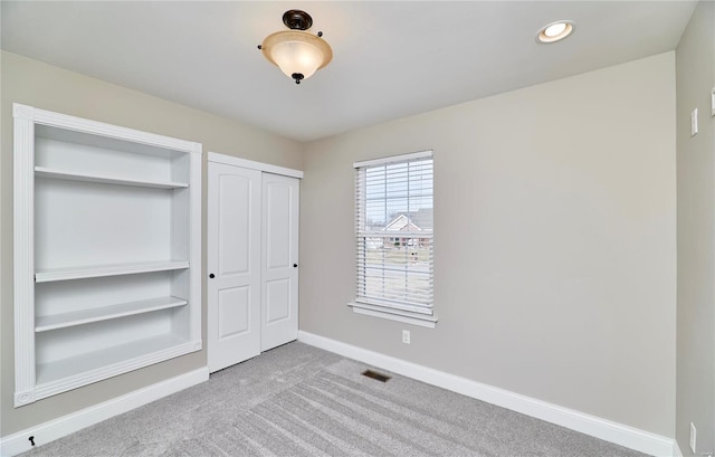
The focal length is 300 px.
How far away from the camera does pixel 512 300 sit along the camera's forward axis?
8.11ft

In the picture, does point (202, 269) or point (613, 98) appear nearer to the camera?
point (613, 98)

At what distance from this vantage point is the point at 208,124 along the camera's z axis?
9.82ft

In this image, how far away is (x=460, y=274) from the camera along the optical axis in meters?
2.72

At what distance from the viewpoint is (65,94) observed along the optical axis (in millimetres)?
2193

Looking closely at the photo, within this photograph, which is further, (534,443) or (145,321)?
(145,321)

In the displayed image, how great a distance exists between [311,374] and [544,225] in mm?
2479

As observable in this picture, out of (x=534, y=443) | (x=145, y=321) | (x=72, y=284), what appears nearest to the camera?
(x=534, y=443)

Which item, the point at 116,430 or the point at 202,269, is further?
the point at 202,269

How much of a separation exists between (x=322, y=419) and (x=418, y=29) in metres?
2.68

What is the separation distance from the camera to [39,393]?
204 cm

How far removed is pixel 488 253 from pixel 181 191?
286cm

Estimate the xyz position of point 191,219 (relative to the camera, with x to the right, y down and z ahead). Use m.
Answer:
(-1.54, -0.08, 2.82)

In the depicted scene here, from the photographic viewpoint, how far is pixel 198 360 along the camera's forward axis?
2.89 m

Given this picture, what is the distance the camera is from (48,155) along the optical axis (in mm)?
2305

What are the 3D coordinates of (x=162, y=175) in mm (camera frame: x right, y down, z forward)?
(-1880, -506, 2938)

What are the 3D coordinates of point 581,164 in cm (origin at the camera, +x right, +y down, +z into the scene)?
(161, -46, 219)

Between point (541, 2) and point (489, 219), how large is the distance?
150 cm

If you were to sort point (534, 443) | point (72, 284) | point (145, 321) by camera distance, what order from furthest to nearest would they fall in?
point (145, 321), point (72, 284), point (534, 443)

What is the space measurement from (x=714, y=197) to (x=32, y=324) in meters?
3.89

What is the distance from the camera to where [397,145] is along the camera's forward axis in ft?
10.3

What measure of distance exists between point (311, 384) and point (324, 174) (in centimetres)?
230

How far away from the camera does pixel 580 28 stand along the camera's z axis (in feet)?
5.58
